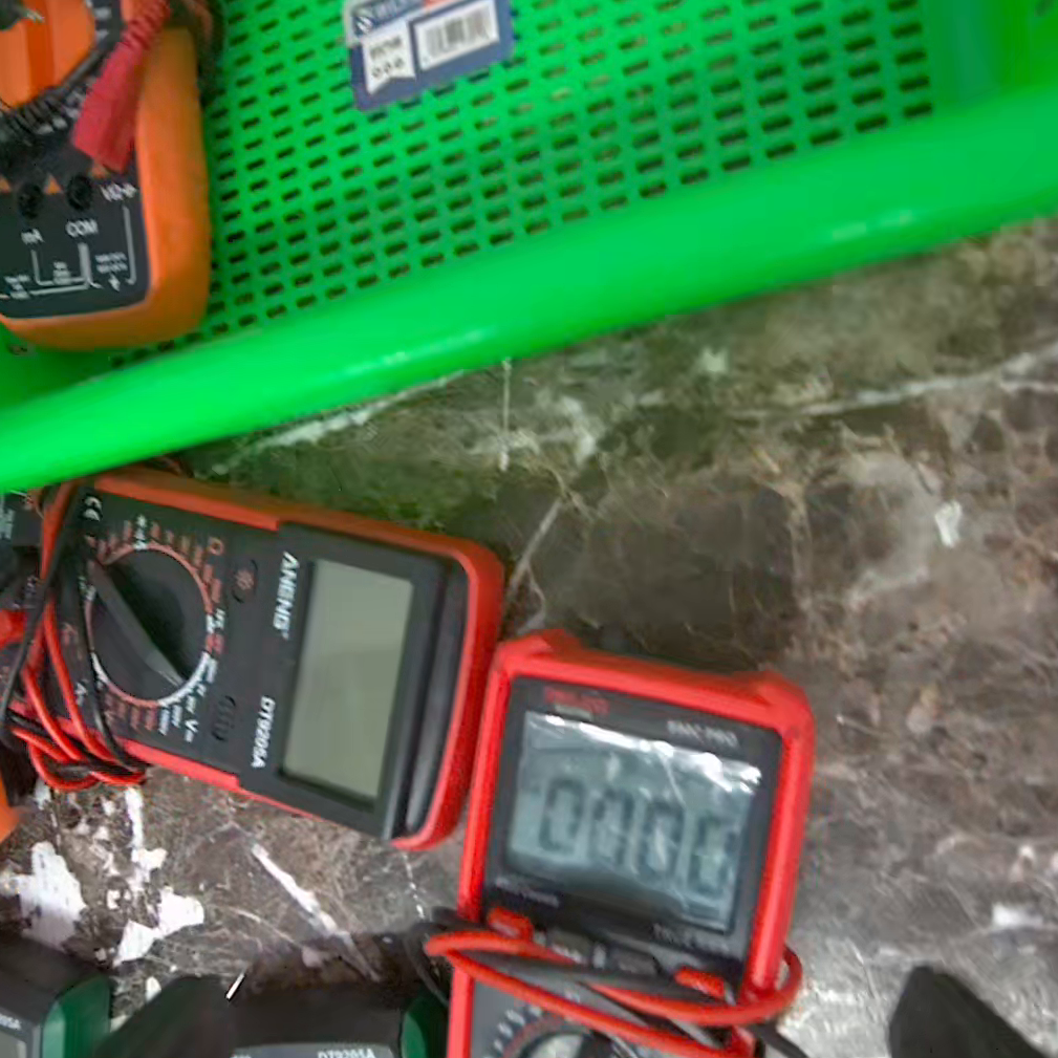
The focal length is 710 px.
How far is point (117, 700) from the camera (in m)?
0.23
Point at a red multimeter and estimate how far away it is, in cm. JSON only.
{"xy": [644, 767], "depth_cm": 16.7}
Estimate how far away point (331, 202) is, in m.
0.23
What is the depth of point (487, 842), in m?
0.18
